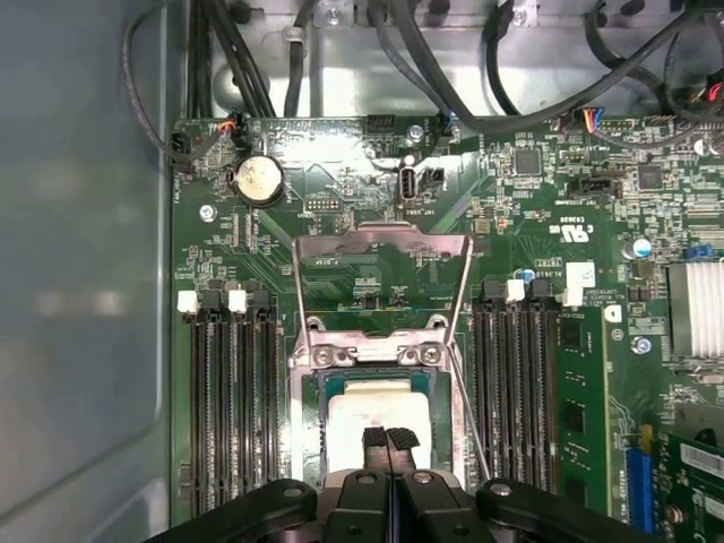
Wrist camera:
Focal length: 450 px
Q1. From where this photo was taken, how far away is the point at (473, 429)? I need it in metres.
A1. 0.196m

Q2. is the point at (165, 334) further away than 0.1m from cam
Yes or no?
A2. Yes

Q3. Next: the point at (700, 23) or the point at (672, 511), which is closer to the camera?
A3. The point at (672, 511)

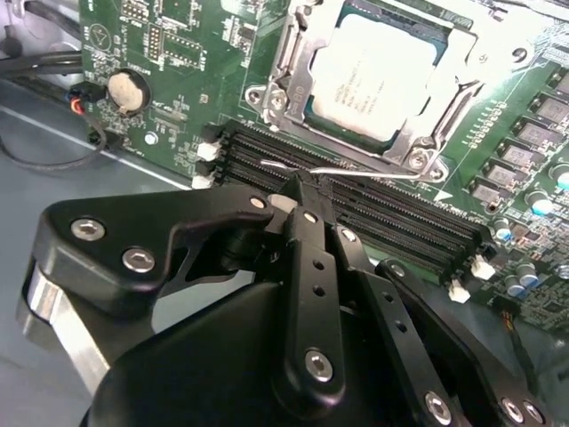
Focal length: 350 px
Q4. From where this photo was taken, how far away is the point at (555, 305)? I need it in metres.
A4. 0.188m

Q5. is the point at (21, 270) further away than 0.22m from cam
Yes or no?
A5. No

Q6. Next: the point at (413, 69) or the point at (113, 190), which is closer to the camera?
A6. The point at (413, 69)

